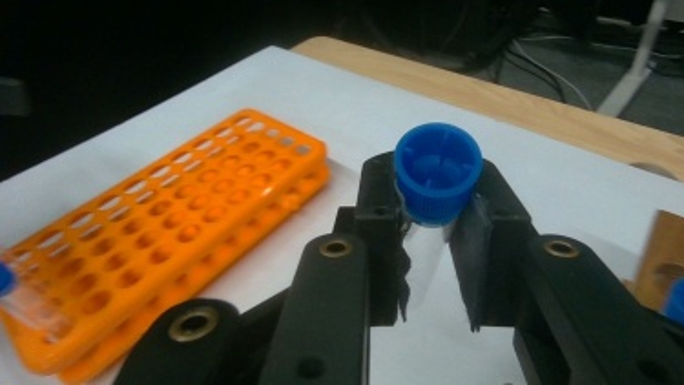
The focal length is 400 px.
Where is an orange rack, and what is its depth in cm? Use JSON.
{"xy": [119, 261], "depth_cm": 28.4}
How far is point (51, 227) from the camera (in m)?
0.308
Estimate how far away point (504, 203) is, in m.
0.078
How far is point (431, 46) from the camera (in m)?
1.622
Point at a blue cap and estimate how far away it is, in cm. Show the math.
Position in the image: (438, 161)
Edges: (438, 123), (438, 223)
Apparent size = 223 − 123 = 100 px
True size ≈ 2.2 cm
Distance = focal length × true size ÷ apparent size = 400 × 2.2 ÷ 100 = 8.8 cm
